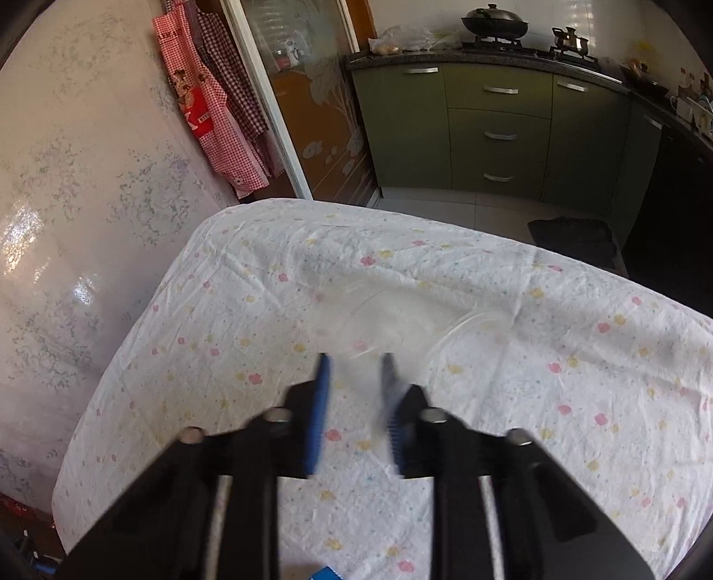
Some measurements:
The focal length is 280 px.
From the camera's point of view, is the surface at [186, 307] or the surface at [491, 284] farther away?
The surface at [186, 307]

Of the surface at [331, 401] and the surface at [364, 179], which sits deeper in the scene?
The surface at [364, 179]

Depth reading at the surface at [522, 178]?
~107.2 cm

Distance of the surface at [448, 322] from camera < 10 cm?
No

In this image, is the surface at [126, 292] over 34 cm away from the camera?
Yes

